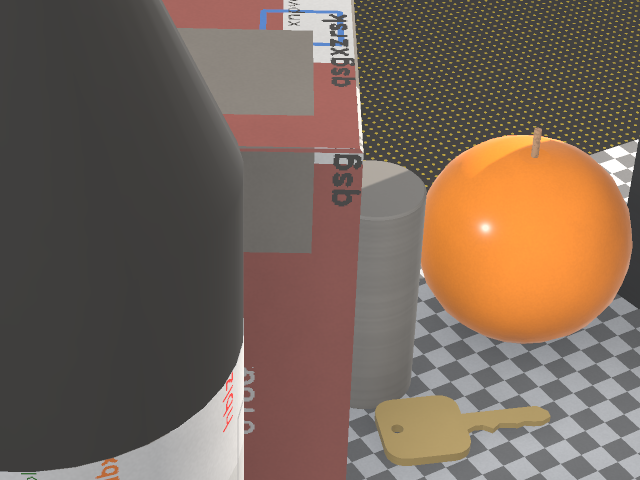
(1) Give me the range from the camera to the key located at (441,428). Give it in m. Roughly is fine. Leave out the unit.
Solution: 0.48
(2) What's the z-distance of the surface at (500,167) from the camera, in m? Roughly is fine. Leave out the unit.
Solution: 0.49
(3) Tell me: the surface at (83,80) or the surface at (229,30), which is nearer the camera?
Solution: surface at (83,80)
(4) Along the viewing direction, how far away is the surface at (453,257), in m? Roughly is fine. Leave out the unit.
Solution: 0.49
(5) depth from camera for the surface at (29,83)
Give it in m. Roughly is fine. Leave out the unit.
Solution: 0.23
